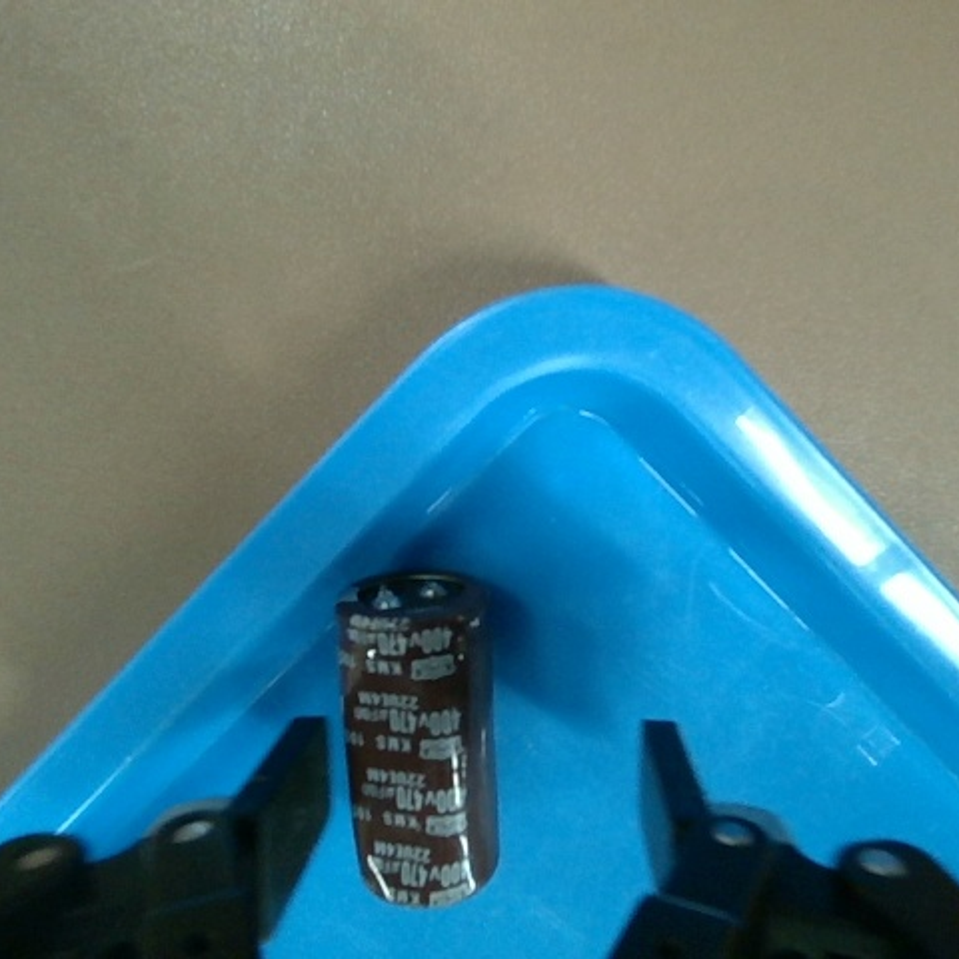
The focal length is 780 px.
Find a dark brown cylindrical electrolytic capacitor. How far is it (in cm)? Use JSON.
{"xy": [412, 634], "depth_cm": 13.5}
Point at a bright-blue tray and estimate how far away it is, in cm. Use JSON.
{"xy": [580, 450], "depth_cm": 15.7}
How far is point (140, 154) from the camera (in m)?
0.148
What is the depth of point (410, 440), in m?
0.126
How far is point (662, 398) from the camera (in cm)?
12.6
